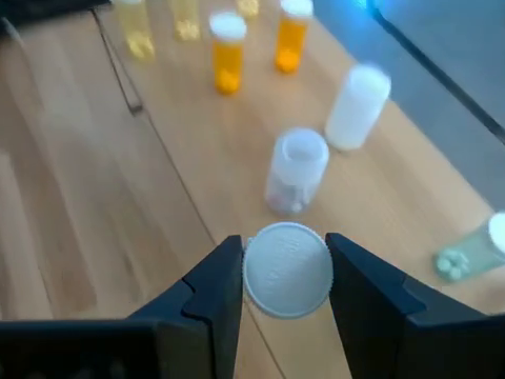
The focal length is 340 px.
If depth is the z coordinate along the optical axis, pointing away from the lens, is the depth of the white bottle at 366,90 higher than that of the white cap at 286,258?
Yes.
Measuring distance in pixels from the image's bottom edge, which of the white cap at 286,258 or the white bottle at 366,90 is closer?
The white cap.
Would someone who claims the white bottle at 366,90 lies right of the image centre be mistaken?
No.
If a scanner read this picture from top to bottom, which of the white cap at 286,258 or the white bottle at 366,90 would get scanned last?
The white cap.
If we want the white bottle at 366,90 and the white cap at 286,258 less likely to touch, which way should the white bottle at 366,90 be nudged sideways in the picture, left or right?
Right.
